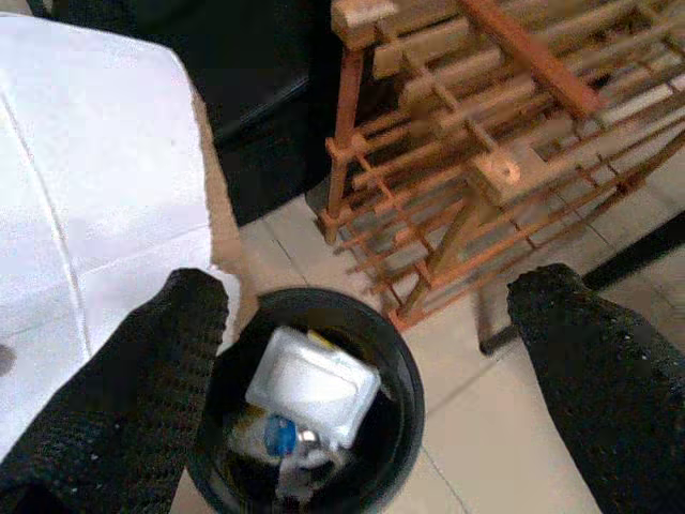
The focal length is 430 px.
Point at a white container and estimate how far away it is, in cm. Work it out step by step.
Position in the image: (307, 382)
Edge pixels: (261, 361), (366, 412)
Apparent size = √((366 - 261)² + (412 - 361)²) = 117 px
Real size ≈ 14.5 cm
Distance from the camera = focal length · real size / apparent size = 430 · 14.5 / 117 = 53.3 cm
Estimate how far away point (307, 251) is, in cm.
76.2
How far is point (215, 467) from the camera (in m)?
0.49
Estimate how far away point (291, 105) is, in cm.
56.7
